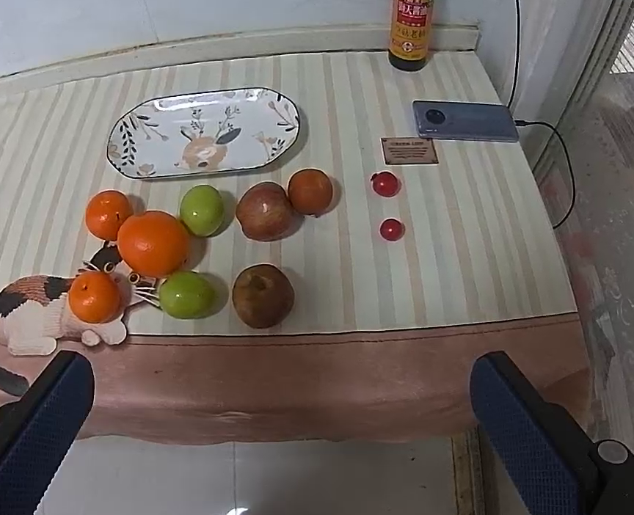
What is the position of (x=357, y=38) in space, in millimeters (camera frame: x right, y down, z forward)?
(73, -362, 692)

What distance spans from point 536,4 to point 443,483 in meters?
1.121

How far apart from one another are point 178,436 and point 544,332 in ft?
1.519

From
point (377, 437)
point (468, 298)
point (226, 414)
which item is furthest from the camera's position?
point (377, 437)

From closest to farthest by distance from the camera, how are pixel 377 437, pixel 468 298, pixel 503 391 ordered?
1. pixel 503 391
2. pixel 468 298
3. pixel 377 437

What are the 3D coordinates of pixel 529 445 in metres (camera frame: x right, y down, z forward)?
(0.046, 0.041, 0.084)

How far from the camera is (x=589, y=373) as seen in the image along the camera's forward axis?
0.465m

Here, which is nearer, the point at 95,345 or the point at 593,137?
the point at 95,345

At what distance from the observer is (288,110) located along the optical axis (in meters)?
0.613

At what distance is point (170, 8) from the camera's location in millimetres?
616

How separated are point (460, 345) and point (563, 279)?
0.551 feet

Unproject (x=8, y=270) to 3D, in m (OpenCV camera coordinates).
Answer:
(-0.426, 0.025, 0.525)

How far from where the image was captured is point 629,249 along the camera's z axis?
1.671 feet

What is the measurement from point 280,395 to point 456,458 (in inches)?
34.76

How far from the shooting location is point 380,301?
0.505m

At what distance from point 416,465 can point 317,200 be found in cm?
90.5

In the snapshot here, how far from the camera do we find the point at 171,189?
580 mm

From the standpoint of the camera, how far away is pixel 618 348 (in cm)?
52.8

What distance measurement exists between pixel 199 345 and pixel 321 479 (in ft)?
2.632

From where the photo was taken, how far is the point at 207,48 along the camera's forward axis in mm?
684

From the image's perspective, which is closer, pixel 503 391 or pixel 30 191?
pixel 503 391

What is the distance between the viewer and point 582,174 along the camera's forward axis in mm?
613

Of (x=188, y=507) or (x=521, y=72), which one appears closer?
(x=521, y=72)
